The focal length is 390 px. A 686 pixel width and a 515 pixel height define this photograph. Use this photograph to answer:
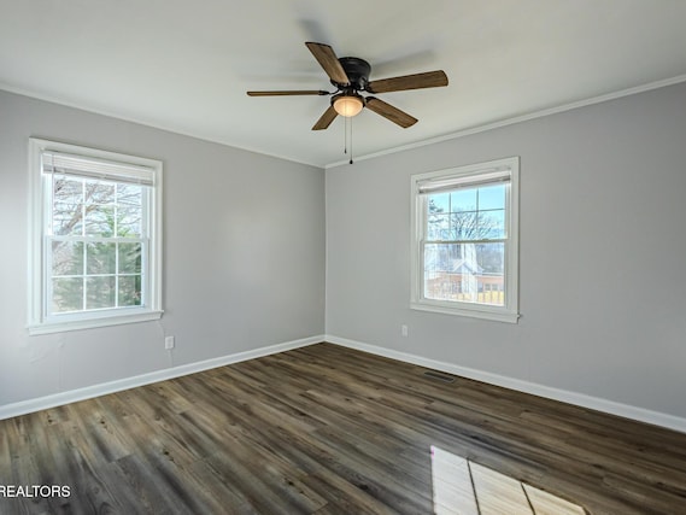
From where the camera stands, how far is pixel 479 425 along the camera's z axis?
298cm

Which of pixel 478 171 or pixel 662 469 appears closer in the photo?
pixel 662 469

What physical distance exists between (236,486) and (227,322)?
7.93 feet

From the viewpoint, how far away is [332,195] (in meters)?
5.52

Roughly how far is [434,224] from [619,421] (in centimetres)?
245

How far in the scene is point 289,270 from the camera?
518 centimetres

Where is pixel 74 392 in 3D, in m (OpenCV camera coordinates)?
(-2.34, 1.17, 3.38)

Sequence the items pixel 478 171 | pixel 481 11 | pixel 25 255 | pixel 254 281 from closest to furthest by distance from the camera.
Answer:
pixel 481 11 → pixel 25 255 → pixel 478 171 → pixel 254 281

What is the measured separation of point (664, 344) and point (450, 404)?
5.59 ft

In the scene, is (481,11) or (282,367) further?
(282,367)

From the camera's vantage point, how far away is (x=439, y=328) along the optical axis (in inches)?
169

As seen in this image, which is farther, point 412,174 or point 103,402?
point 412,174

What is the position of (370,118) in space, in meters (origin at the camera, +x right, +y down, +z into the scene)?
(0.27, -1.32, 3.68)

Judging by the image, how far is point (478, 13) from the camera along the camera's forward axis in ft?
7.13

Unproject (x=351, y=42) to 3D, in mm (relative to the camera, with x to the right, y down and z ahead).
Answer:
(55, -1356, 2437)

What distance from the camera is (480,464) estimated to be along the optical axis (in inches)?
97.0

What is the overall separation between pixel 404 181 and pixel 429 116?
1095 millimetres

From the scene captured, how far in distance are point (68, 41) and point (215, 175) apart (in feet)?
6.49

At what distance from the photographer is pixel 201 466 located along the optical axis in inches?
96.1

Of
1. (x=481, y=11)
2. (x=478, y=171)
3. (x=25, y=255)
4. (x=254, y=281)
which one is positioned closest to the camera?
(x=481, y=11)

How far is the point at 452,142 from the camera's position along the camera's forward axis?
418cm

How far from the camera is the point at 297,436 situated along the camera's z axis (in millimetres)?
2817

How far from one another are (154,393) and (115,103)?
8.59ft
